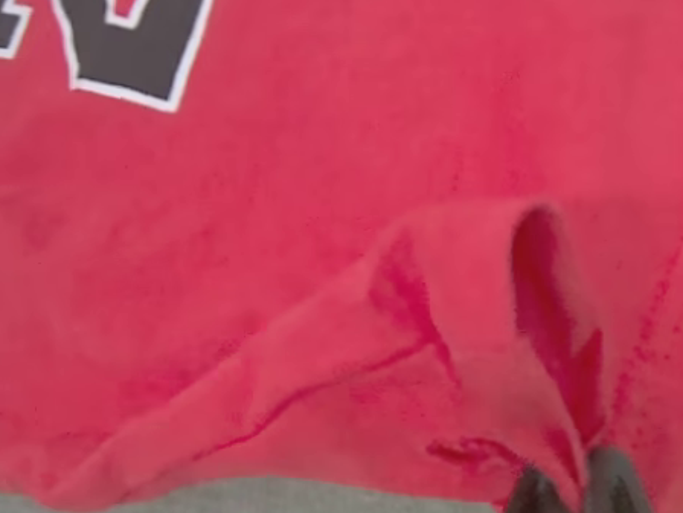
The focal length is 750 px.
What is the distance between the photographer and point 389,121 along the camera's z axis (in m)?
0.157

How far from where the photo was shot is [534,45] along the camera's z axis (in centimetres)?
14.4

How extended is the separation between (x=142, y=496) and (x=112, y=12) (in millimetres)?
109

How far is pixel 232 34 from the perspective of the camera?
0.181m

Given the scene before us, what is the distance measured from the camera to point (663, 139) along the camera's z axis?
127mm

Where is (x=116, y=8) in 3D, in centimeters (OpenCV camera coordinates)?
(-4.8, -5.6, 19.8)

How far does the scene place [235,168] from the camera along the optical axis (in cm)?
17.3

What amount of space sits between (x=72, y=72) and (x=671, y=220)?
14.3 cm

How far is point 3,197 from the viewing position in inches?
7.77

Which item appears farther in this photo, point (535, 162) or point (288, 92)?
point (288, 92)

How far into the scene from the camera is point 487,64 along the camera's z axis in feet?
0.489

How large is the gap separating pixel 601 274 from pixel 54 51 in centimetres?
14.3

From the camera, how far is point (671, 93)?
12.8cm

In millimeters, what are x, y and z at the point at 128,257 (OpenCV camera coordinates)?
(-43, 1, 178)

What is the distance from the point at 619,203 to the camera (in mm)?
126

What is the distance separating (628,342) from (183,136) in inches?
4.24

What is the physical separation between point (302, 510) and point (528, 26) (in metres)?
0.104

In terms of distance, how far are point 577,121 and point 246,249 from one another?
7.2cm

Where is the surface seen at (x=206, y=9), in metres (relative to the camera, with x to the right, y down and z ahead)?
(-0.027, -0.053, 0.186)
